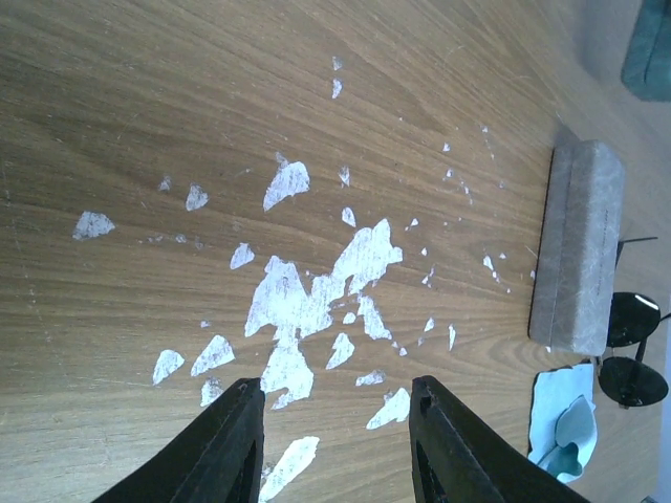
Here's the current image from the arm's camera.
Question: How far away from the viewer does the surface at (x=435, y=286) sit?
Answer: ~0.236 m

Question: Report the depth value at the surface at (x=586, y=266).
Answer: ~0.296 m

Question: How far is the surface at (x=237, y=155) from me, looking through this camera?
Answer: ~0.155 m

Question: Which is nearer to us in this shot, the surface at (x=201, y=393) or the surface at (x=503, y=384)?
Answer: The surface at (x=201, y=393)

